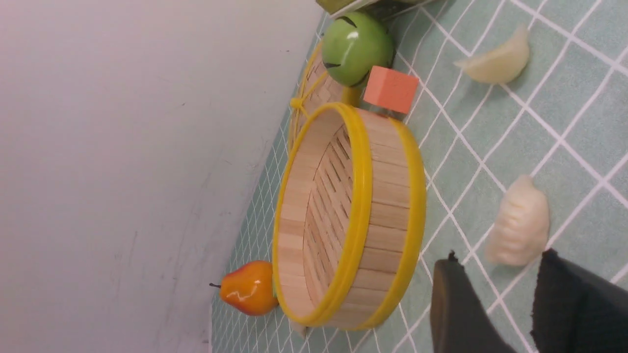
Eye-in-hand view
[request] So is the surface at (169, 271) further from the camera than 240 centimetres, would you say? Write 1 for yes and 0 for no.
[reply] 0
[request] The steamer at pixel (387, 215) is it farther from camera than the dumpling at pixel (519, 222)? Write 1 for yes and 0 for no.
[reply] 1
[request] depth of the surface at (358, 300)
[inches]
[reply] 15.0 inches.
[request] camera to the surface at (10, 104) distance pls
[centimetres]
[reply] 74.6 centimetres.
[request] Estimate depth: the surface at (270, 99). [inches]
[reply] 32.9 inches.
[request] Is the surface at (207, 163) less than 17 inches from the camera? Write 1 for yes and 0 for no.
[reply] 0
